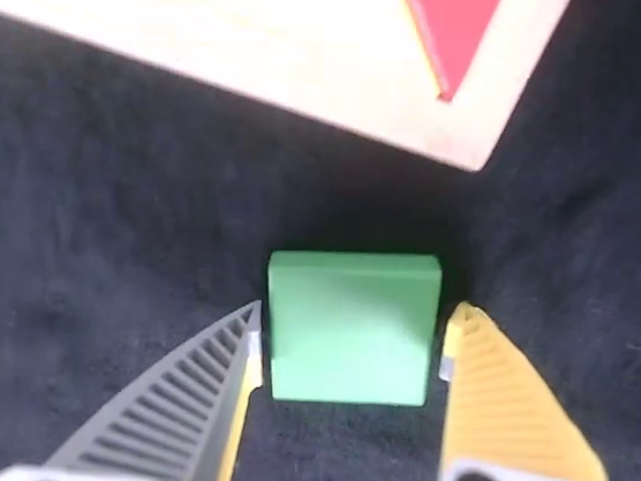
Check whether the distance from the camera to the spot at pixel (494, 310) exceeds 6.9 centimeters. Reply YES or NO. YES
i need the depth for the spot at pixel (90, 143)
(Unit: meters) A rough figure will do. About 0.11 meters from the camera.
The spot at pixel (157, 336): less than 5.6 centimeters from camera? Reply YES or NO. NO
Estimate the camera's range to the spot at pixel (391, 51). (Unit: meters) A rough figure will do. It's roughly 0.10 meters from the lens.
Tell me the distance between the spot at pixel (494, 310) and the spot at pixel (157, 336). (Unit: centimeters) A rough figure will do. Around 8 centimeters.
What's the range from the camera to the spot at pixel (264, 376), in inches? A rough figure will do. Roughly 5 inches from the viewpoint.
